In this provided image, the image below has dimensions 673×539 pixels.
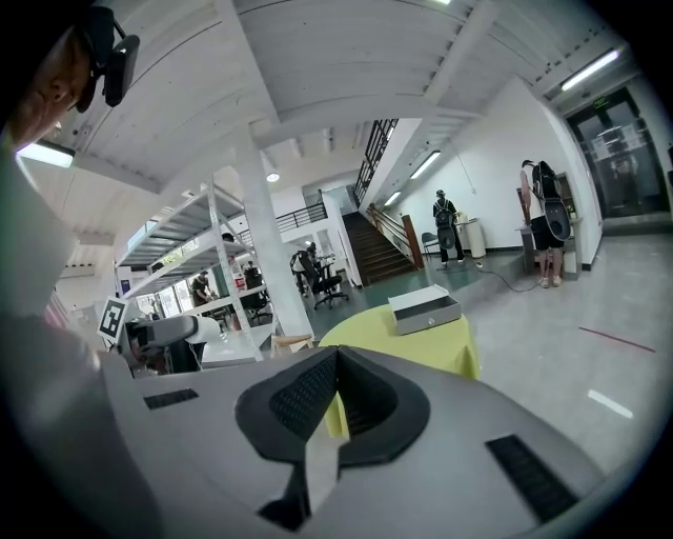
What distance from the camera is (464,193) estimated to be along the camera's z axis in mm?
2765

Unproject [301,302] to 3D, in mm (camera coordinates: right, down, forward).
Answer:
(-412, 384, 1667)

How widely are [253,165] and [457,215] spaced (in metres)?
4.000

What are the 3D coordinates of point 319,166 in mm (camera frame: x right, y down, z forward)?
(-1035, -5101, 7278)

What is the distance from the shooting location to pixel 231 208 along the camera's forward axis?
141.3 centimetres

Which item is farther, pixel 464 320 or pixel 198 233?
pixel 198 233

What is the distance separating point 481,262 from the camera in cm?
224.6

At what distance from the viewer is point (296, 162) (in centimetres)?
716.0

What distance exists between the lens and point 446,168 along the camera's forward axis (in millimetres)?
2974

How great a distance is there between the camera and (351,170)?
738.8 centimetres

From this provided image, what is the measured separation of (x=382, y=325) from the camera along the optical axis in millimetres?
678

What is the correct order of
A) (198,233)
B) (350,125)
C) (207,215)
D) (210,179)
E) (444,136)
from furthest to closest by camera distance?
(350,125)
(444,136)
(198,233)
(207,215)
(210,179)

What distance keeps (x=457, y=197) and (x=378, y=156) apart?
96.33 inches

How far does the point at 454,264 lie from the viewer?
2.752m

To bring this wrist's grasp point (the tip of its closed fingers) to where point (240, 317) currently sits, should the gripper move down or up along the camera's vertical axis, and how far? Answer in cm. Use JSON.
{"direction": "down", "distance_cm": 30.1}

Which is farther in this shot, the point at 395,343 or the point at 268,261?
the point at 268,261

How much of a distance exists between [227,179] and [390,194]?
681.8 cm

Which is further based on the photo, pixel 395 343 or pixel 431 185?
pixel 431 185

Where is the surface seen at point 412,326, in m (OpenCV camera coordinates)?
(0.264, 0.216, 0.524)

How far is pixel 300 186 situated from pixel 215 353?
25.878 ft

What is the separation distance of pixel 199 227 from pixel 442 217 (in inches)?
158.40

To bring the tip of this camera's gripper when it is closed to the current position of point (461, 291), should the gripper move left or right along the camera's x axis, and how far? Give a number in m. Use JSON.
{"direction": "right", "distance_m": 1.487}

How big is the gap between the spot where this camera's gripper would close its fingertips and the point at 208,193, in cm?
142.7

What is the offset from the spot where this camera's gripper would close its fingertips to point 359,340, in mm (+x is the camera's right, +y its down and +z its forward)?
(87, 247, 507)

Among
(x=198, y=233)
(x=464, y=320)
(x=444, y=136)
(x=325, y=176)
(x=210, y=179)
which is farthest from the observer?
(x=325, y=176)

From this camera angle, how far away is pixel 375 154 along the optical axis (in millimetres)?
3976

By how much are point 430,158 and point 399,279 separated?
267.2 centimetres
